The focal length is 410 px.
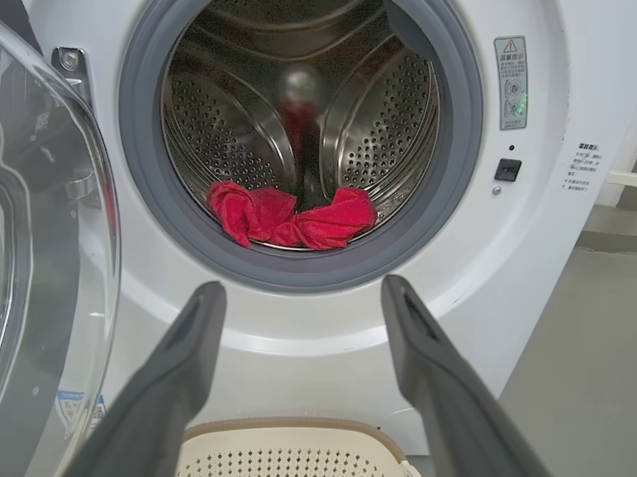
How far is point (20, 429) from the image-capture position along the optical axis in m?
0.263

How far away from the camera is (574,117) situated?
1.085 feet

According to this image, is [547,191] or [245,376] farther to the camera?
[245,376]

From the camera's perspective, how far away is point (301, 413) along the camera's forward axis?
20.21 inches

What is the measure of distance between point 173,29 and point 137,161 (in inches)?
4.40

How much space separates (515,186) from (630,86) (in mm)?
119

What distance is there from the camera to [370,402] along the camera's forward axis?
20.05 inches

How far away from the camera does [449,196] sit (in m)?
0.381

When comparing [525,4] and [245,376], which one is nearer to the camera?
[525,4]

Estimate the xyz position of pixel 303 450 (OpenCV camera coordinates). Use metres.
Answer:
(-0.018, 0.255, 0.496)

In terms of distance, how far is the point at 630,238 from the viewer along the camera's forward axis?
1120mm

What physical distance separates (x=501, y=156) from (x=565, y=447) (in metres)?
0.524

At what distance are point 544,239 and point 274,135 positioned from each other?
39.5cm

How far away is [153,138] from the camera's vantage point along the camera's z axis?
0.328 meters

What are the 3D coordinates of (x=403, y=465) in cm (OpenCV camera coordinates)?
(9.1, 24.3, 44.2)

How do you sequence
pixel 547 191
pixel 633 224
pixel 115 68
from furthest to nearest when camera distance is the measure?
pixel 633 224 → pixel 547 191 → pixel 115 68

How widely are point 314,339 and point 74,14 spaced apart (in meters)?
0.376

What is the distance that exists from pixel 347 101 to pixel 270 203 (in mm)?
215

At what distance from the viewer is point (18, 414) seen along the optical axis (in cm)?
26.1

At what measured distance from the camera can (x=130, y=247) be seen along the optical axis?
38.1cm

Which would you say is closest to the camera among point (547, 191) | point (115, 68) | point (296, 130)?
point (115, 68)

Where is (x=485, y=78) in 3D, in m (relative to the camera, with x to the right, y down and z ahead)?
(0.137, -0.132, 0.325)

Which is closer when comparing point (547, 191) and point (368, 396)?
point (547, 191)
